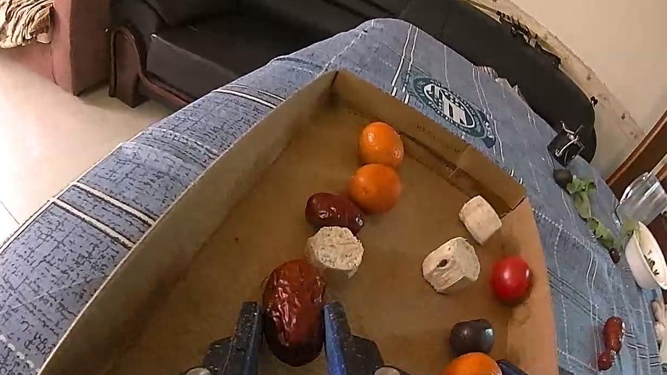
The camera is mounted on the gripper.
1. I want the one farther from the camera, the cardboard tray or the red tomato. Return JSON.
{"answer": "red tomato"}
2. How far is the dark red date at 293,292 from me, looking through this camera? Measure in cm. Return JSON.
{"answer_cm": 12.1}
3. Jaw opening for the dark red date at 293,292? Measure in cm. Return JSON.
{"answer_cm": 2.0}
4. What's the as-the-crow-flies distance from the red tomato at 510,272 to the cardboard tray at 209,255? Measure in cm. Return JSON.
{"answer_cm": 19.0}
